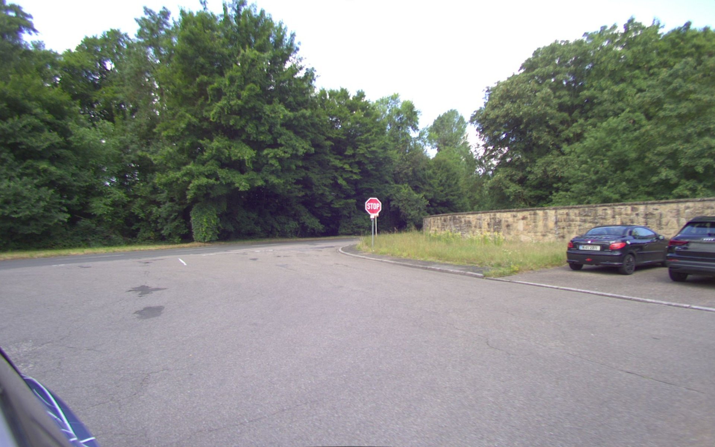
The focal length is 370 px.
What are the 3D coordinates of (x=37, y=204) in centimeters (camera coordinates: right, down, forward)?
(-1960, -106, 2315)

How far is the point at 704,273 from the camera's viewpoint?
8.41 metres

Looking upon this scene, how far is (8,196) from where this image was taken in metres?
21.3

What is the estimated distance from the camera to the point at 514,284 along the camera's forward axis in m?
9.48

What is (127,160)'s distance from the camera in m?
28.9

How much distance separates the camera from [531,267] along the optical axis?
471 inches

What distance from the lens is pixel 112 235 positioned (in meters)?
28.4

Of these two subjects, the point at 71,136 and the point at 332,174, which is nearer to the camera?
the point at 71,136

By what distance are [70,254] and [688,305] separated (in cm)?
2662

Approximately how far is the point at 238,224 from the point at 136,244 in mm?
8245

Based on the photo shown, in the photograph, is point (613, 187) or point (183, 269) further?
point (613, 187)

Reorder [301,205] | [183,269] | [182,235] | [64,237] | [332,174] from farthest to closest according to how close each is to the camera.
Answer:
[301,205] > [332,174] > [182,235] > [64,237] > [183,269]

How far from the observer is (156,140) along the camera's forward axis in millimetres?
31473

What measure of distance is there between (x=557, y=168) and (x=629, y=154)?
7.85 metres

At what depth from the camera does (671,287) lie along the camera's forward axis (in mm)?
8511

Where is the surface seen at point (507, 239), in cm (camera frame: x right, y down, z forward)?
(921, 98, 2207)

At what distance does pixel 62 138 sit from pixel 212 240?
515 inches

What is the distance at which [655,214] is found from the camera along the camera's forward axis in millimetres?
15744

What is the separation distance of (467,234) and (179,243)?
2358cm

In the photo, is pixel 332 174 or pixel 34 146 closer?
pixel 34 146

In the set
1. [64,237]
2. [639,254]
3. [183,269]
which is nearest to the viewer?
[639,254]

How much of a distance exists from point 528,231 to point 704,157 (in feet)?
36.8

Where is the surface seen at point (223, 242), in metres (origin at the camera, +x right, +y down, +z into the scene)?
(-11.39, 1.77, 32.98)
